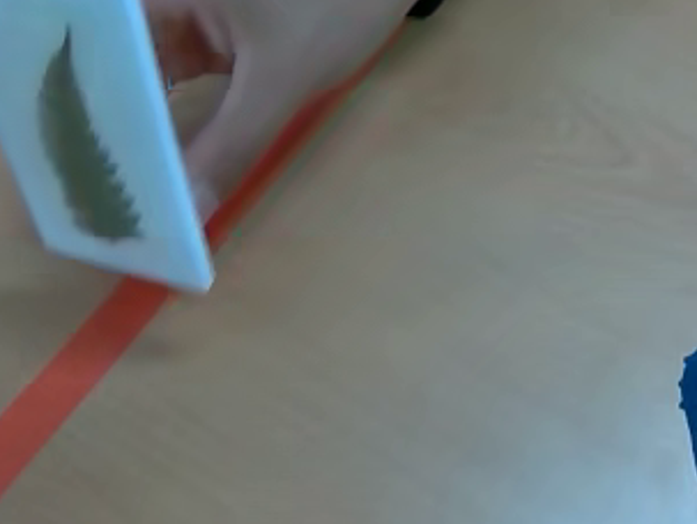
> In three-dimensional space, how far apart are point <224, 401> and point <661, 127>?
They're about 8.5 inches apart.
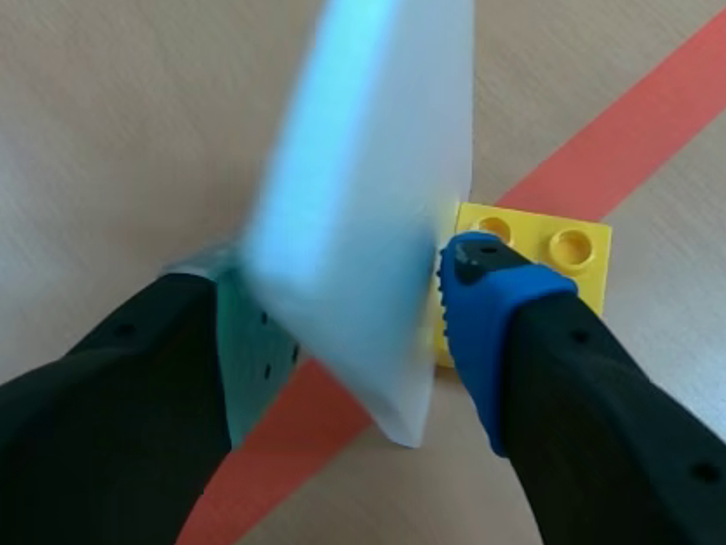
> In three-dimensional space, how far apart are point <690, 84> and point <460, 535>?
They're about 5.0 inches apart.
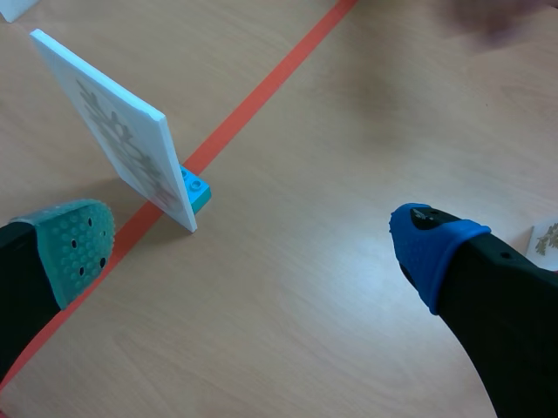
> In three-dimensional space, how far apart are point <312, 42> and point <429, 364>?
They're about 14.2 inches apart.
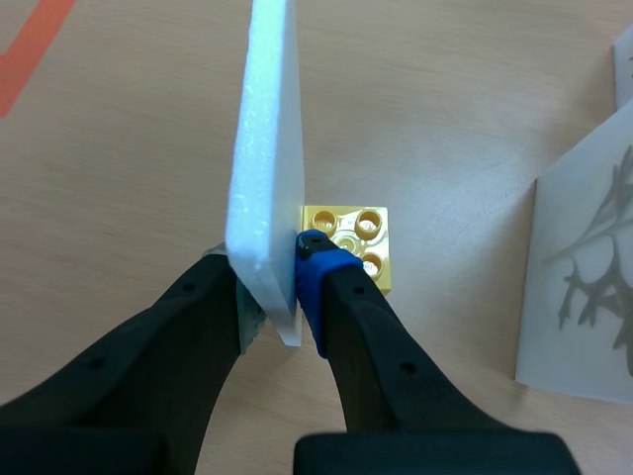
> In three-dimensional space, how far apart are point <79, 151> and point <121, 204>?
They're about 1.5 inches apart.
